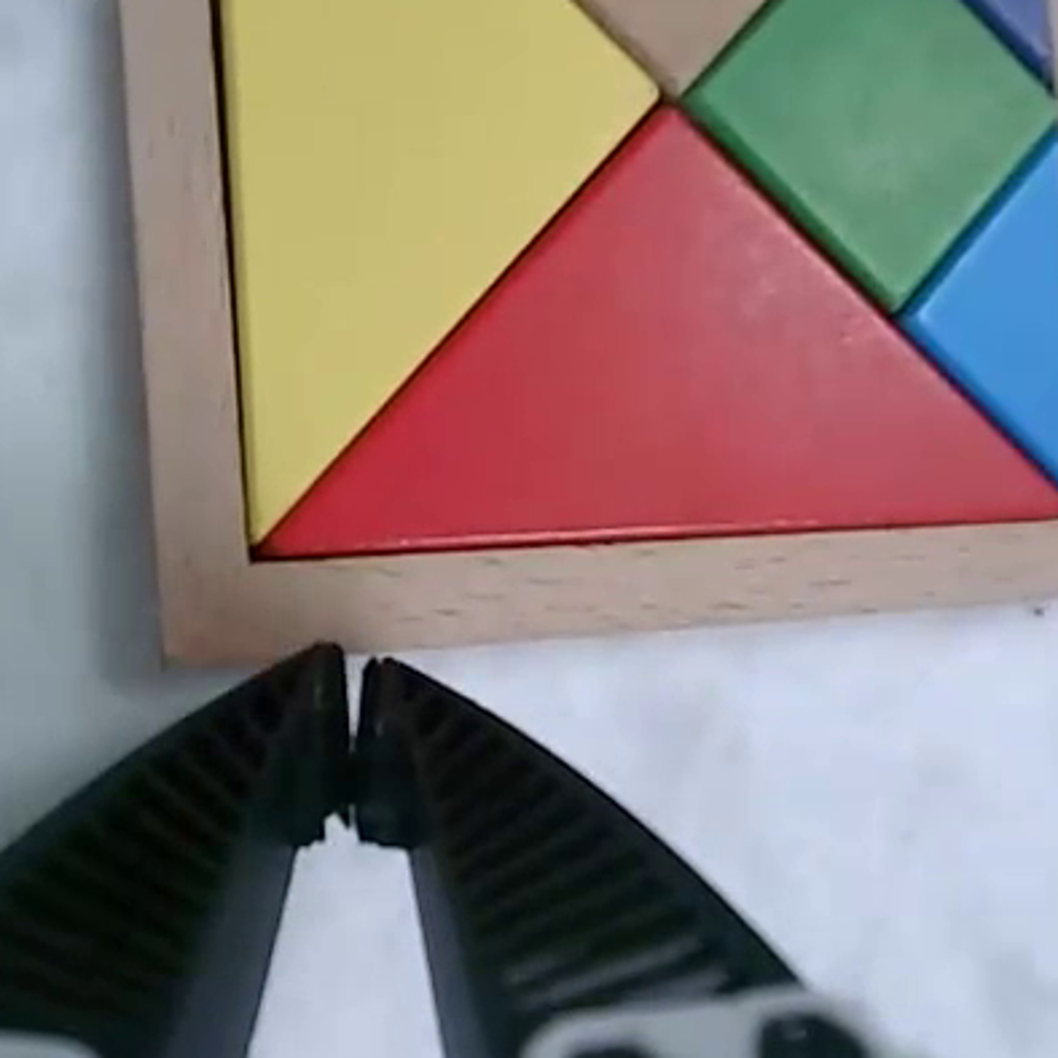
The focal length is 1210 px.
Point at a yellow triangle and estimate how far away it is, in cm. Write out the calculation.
Pixel: (374, 154)
Endpoints: (231, 200), (587, 179)
Size in the image = sqrt((587 - 231)**2 + (200 - 179)**2) = 357 px
Real size ~ 4.1 cm
Distance from the camera = focal length * real size / size in the image = 1210 * 4.1 / 357 = 13.9 cm
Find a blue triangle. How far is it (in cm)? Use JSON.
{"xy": [1032, 328], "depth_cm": 15.2}
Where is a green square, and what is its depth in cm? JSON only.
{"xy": [871, 100], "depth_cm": 15.0}
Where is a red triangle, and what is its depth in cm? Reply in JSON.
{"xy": [669, 369], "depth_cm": 14.4}
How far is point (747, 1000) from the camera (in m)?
0.081
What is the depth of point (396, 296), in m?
0.137
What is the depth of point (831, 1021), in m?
0.077
